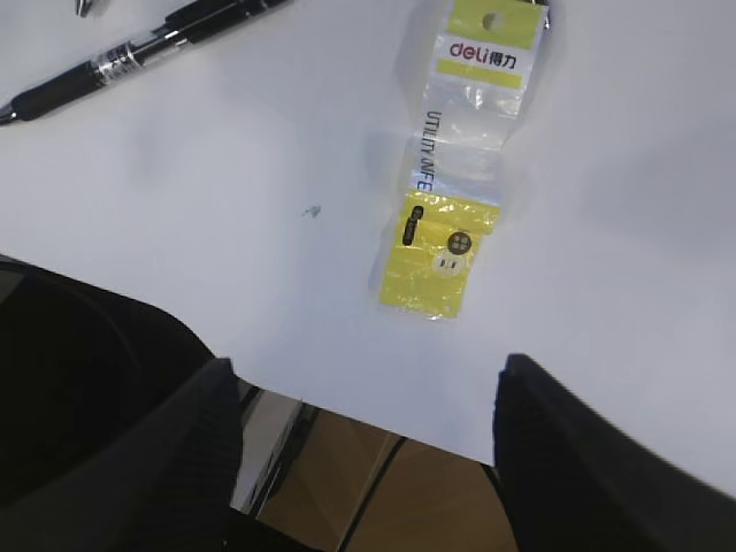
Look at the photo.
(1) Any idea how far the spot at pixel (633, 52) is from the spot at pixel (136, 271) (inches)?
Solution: The distance from the spot at pixel (633, 52) to the spot at pixel (136, 271) is 9.4 inches.
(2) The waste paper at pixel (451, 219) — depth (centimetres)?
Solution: Looking through the camera, the waste paper at pixel (451, 219) is about 23.6 centimetres away.
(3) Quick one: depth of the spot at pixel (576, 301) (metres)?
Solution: The distance between the lens and the spot at pixel (576, 301) is 0.268 metres.
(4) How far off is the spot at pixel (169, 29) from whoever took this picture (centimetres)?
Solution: The spot at pixel (169, 29) has a depth from the camera of 22.8 centimetres.
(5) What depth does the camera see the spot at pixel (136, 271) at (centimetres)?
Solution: From where the picture was taken, the spot at pixel (136, 271) is about 27.1 centimetres away.
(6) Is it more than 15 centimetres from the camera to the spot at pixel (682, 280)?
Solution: Yep.
